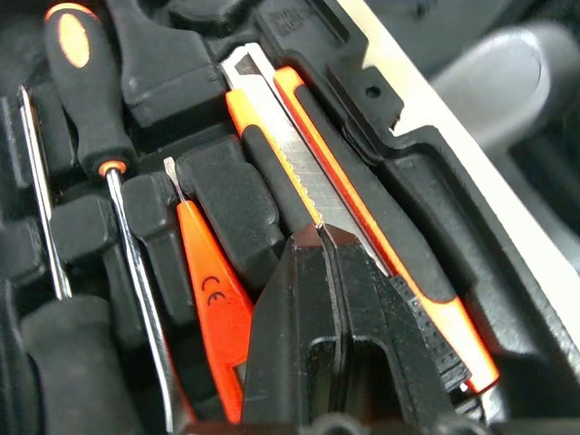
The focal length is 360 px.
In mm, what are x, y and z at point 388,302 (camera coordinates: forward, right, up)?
(69, 19, -16)

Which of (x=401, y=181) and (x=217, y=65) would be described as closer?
(x=401, y=181)

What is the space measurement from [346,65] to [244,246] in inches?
2.77

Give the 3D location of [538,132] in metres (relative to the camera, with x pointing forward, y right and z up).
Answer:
(0.297, 0.209, 0.072)

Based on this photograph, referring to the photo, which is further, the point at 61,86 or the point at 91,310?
the point at 61,86

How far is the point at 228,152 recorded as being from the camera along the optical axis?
115 millimetres

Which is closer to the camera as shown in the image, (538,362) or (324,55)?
(538,362)

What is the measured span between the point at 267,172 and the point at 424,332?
0.063 m

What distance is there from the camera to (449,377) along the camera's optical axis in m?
0.088

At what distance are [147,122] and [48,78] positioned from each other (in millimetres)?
55

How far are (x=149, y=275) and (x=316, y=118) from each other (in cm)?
7.3

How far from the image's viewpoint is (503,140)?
0.303 metres

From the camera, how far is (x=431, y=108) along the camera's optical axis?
138mm

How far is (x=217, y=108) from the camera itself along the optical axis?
132 millimetres

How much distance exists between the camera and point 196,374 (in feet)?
0.322

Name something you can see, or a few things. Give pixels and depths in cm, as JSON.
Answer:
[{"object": "utility knife", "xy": [313, 187], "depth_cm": 11.5}]

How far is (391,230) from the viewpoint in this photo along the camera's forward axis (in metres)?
0.106

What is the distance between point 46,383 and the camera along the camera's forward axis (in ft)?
0.284
